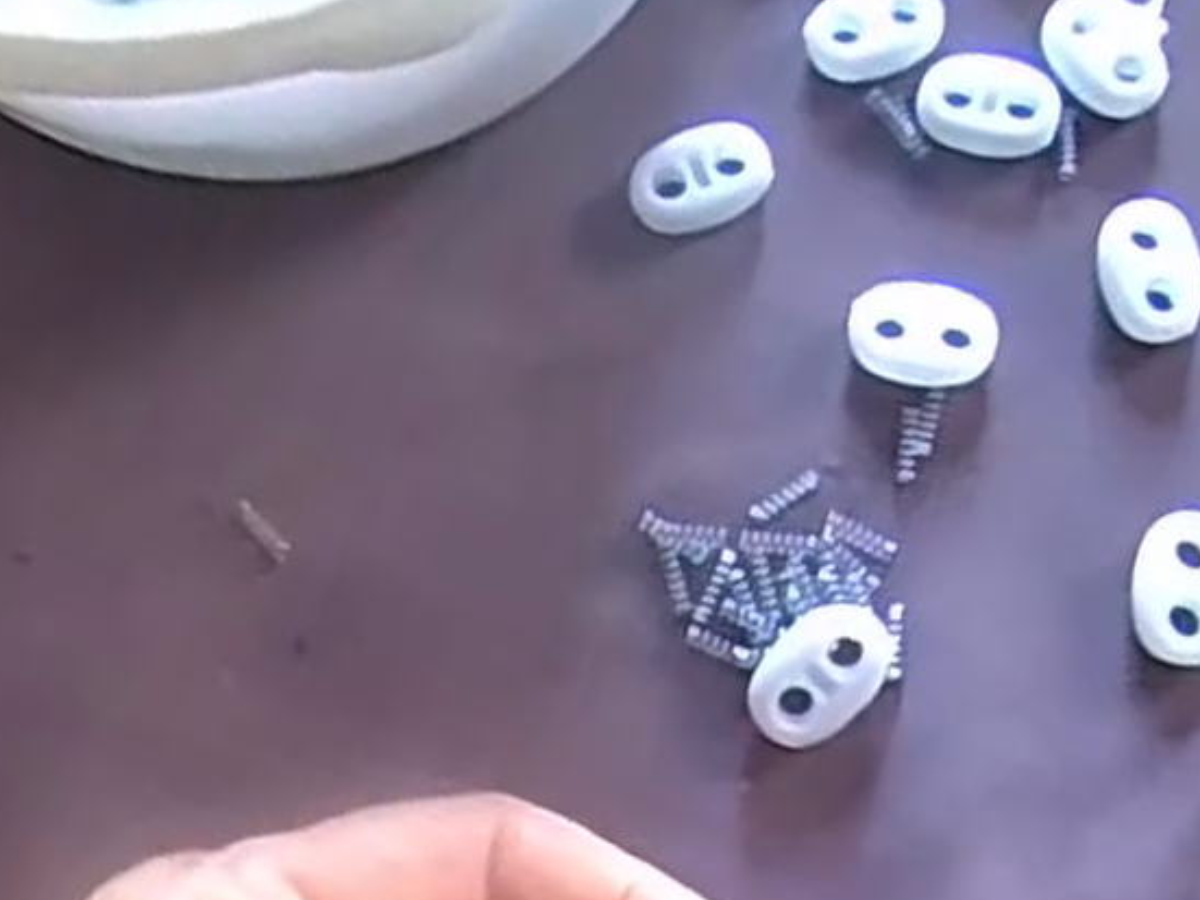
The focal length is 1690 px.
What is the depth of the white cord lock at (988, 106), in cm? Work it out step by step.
Edge pixels: (914, 106), (1063, 106)
Actual span ≈ 2.4 cm
Span in pixels = 1063 − 914 = 149 px
Distance = focal length × actual span ÷ span in pixels = 1690 × 2.4 ÷ 149 = 27.2 cm
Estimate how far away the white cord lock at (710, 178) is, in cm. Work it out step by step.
Edge pixels: (633, 213), (767, 145)
Actual span ≈ 2.4 cm
Span in pixels = √((767 − 633)² + (213 − 145)²) = 150 px
Distance = focal length × actual span ÷ span in pixels = 1690 × 2.4 ÷ 150 = 27.0 cm
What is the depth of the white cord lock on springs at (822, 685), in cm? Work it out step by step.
Edge pixels: (758, 729), (880, 615)
Actual span ≈ 2.4 cm
Span in pixels = √((880 − 758)² + (729 − 615)²) = 167 px
Distance = focal length × actual span ÷ span in pixels = 1690 × 2.4 ÷ 167 = 24.3 cm
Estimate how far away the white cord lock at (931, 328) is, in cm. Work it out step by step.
Edge pixels: (846, 335), (999, 335)
Actual span ≈ 2.4 cm
Span in pixels = 999 − 846 = 153 px
Distance = focal length × actual span ÷ span in pixels = 1690 × 2.4 ÷ 153 = 26.5 cm
